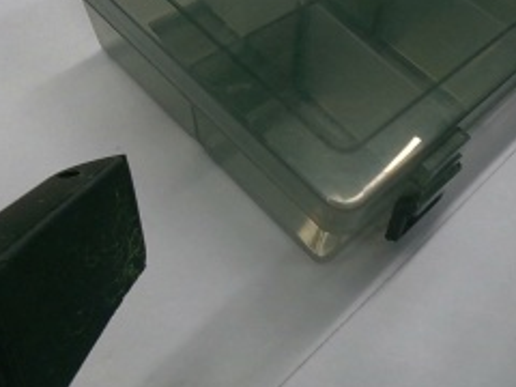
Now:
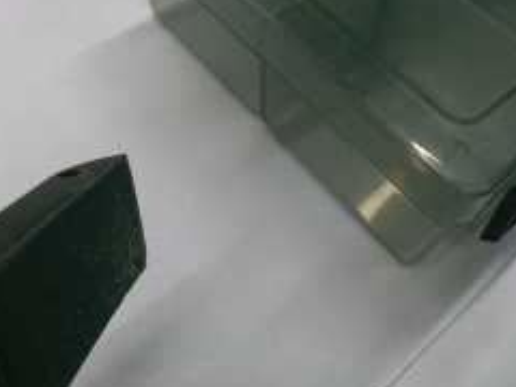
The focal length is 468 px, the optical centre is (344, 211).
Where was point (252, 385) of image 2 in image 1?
[188, 367]
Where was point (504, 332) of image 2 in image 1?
[401, 315]
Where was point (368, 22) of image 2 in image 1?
[274, 65]
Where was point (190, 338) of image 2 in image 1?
[136, 330]
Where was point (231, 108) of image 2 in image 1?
[171, 131]
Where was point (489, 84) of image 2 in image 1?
[371, 116]
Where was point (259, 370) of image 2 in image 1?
[194, 354]
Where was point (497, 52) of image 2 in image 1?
[382, 87]
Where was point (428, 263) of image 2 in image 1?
[340, 260]
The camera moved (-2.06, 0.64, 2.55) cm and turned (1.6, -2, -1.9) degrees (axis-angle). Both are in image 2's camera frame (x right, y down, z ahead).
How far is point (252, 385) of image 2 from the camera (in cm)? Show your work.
Match in image 1: (188, 367)
Lens distortion: small
With the camera's turn undone = (188, 367) rotated by (-1.6, 2, 1.9) degrees = (199, 375)
Parallax in x = 199 − 252 = -53 px
Pixels from centre = 199 − 344 = -145 px
Depth = (focal length × move right − pixels from centre × move ahead) ÷ parallax = (468 × (-2.06) − (-145) × 2.55) ÷ (-53) = (-964.08 − (-369.75)) ÷ (-53) = -594.33 ÷ (-53) = 11.2 cm
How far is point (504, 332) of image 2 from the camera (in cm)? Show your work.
Match in image 1: (401, 315)
Lens distortion: small
With the camera's turn undone = (401, 315) rotated by (-1.6, 2, 1.9) degrees = (414, 331)
Parallax in x = 414 − 504 = -90 px
Pixels from centre = 414 − 344 = 70 px
Depth = (focal length × move right − pixels from centre × move ahead) ÷ parallax = (468 × (-2.06) − 70 × 2.55) ÷ (-90) = (-964.08 − 178.5) ÷ (-90) = -1142.58 ÷ (-90) = 12.7 cm
